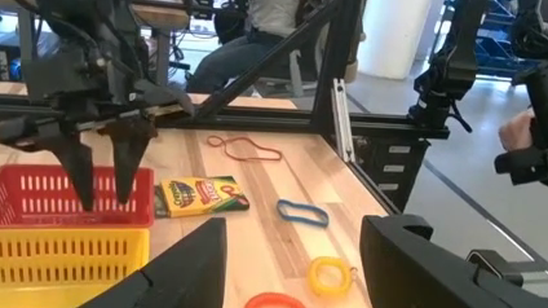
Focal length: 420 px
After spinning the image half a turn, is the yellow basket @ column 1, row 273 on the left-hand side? no
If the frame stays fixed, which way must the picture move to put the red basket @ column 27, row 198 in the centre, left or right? right
